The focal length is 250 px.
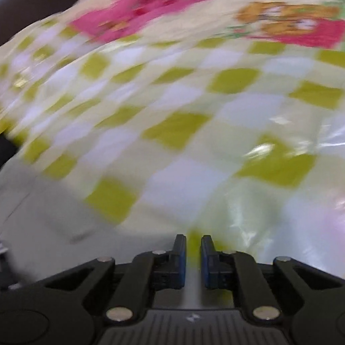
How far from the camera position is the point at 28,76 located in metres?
0.606

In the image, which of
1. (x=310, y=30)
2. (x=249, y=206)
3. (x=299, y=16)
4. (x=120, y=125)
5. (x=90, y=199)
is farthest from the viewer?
(x=299, y=16)

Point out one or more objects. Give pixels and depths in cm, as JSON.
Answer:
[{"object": "pants", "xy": [28, 211], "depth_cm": 24.6}, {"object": "bed cover", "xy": [262, 124], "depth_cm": 22.5}]

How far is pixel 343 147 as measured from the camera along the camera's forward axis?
0.576 ft

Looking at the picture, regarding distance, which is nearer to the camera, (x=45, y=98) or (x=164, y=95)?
(x=164, y=95)

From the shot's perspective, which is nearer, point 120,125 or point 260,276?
point 260,276

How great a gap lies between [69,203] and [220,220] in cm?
14.3

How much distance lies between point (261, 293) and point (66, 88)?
549 mm

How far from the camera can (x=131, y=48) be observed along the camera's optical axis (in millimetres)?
497

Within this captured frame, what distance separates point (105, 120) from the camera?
33.9 cm

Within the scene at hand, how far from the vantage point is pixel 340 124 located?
19.3 cm

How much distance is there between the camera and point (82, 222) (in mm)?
198

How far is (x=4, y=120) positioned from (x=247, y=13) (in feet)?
2.135

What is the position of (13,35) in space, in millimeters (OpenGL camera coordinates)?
(-623, 530, -716)

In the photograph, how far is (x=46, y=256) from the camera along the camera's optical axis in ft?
0.639

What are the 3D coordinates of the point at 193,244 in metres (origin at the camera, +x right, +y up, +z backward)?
(0.013, -0.046, -0.158)

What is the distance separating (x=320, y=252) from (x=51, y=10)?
44.57 inches

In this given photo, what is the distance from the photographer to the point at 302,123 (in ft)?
0.685
